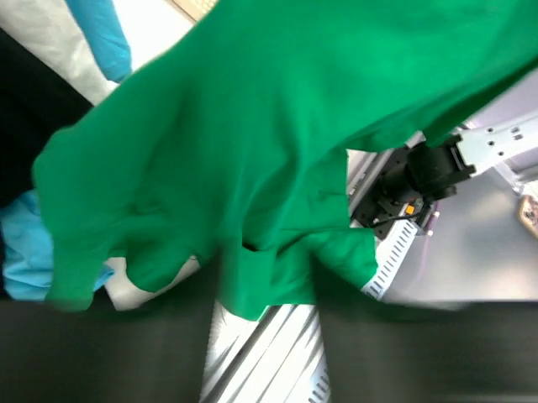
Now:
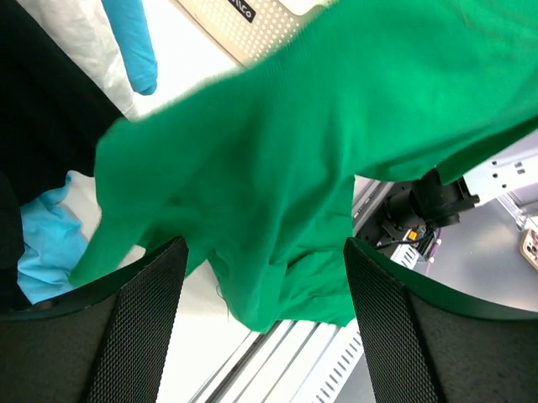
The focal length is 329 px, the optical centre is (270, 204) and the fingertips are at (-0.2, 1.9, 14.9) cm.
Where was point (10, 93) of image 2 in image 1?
out of view
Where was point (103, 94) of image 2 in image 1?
[69, 85]
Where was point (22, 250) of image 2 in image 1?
[3, 256]
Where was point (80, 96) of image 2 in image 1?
[42, 90]
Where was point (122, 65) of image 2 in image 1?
[88, 51]
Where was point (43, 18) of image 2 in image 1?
out of view
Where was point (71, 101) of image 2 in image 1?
[33, 95]
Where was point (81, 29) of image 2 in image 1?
[32, 13]
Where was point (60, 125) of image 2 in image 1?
[27, 122]
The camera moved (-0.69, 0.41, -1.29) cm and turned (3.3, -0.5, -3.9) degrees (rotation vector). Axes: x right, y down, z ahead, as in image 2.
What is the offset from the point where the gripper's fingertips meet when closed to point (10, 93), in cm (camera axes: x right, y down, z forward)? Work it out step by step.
Same point in image 1: out of view, so can't triangulate
Depth by eye ~ 20.9 cm
Right of the camera ~ -16.8 cm
Down from the camera ~ -7.2 cm
Offset = (right, down, depth) - fingertips = (-16.8, -7.2, 20.9) - (-0.2, 1.9, 14.9) = (-16.6, -9.1, 6.0) cm
If I closed now, would that point be between the fingertips? no
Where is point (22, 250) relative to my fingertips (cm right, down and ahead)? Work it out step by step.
Same point in image 1: (3, 256)
Lens distortion: small
Corrected for the turn = (3, 256) rotated by (-3.3, 0.5, 3.9) degrees = (2, 257)
Disparity in x = 2 - 22 = -20 px
Pixels from centre = 2 - 270 = -268 px
Depth = (focal length * move right - pixels from centre * move ahead) / disparity = (329 * (-0.69) - (-268) * (-1.29)) / (-20) = (-227.01 - 345.72) / (-20) = -572.73 / (-20) = 28.6 cm
Right of the camera ~ -21.9 cm
Down from the camera ~ 4.1 cm
Offset = (right, down, depth) - fingertips = (-21.9, 4.1, 28.6) - (-0.2, 1.9, 14.9) = (-21.7, 2.2, 13.7) cm
If I closed now, would that point be between the fingertips? no
